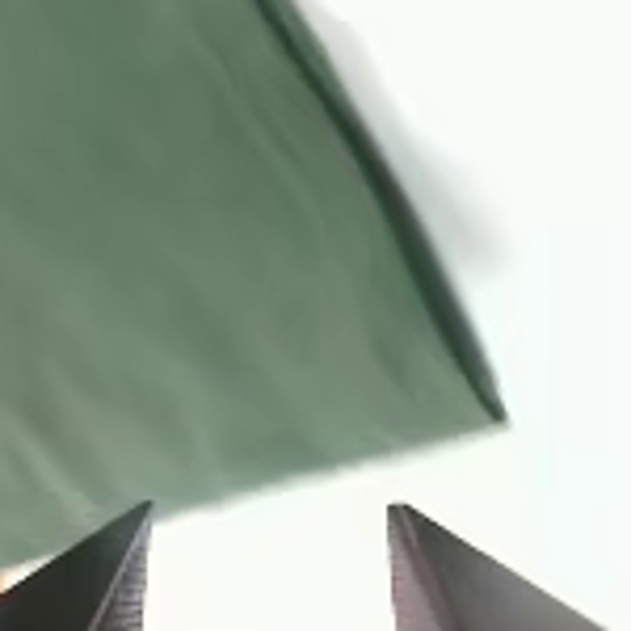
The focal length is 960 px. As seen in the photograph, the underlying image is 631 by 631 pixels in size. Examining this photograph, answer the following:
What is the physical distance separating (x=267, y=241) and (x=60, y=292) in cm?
7.6

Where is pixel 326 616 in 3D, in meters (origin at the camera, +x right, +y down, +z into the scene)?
(0.003, 0.086, 0.275)

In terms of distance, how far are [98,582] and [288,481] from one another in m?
0.119

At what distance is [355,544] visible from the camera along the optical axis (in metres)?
0.260

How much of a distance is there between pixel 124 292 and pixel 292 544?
8.6cm

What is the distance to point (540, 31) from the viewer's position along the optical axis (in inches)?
7.38

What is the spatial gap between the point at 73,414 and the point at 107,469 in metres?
0.021

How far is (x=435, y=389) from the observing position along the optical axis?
0.752 feet

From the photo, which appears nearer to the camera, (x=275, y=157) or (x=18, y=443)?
(x=275, y=157)

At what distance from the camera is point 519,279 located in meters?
0.209

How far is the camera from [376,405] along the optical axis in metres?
0.239

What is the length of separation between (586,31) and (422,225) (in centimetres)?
5.2

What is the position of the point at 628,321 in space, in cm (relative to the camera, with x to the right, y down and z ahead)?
(6.4, 0.1, 20.1)

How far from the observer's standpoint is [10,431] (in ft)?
1.035

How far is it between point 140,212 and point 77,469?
100 mm

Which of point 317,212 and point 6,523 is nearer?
point 317,212

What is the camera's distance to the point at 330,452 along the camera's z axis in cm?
25.3

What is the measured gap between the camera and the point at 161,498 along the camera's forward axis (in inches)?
11.53

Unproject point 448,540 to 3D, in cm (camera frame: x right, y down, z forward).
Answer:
(2.4, 4.0, 17.3)

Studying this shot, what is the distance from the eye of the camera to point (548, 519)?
0.228 meters
